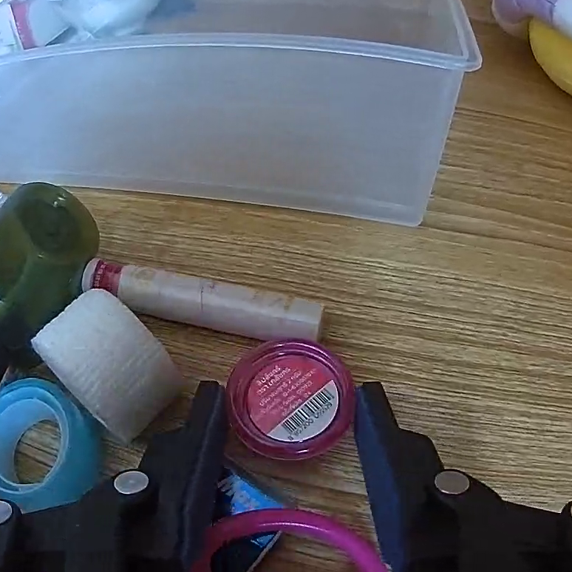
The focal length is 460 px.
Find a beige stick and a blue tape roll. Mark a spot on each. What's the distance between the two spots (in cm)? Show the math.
Beige stick: pixel (214, 304), depth ~ 14.0 cm
Blue tape roll: pixel (29, 445), depth ~ 12.3 cm
Gap across the image ~ 7.4 cm
Depth gap = 14.0 - 12.3 = 1.7 cm
Total distance = sqrt(gap across the image**2 + depth gap**2) = sqrt(7.4**2 + 1.7**2) = 7.6 cm
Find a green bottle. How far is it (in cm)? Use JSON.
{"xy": [29, 260], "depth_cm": 12.4}
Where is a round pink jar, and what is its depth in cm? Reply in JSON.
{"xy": [292, 397], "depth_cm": 11.8}
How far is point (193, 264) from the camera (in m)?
0.165
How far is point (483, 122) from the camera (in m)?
0.216
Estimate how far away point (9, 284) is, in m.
0.117
